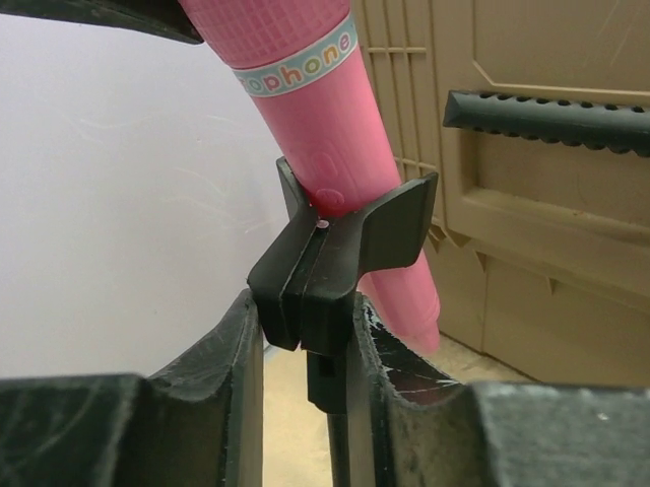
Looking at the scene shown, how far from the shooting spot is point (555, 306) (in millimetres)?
384

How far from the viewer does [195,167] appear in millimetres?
477

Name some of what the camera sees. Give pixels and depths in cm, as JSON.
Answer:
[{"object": "matte black stand clip", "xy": [348, 238], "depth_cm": 13.4}]

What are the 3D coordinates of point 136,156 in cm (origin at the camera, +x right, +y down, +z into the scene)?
(-18.3, -8.4, 42.3)

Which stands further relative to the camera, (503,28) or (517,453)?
(503,28)

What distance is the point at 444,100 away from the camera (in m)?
0.293

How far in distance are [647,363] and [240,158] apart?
43.8cm

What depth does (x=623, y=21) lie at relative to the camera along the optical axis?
20.3 centimetres

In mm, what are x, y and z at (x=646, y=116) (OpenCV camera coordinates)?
(127, -50, 178)

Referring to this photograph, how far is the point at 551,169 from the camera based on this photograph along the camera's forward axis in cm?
28.6

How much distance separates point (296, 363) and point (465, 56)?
371 millimetres

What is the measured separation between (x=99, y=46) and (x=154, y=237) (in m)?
0.184

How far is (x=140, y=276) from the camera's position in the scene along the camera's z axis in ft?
1.468

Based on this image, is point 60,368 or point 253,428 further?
point 60,368

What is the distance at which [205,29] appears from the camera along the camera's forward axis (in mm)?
107

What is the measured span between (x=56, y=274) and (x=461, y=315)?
15.80 inches

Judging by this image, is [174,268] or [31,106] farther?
[174,268]

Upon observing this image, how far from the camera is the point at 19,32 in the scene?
13.01 inches
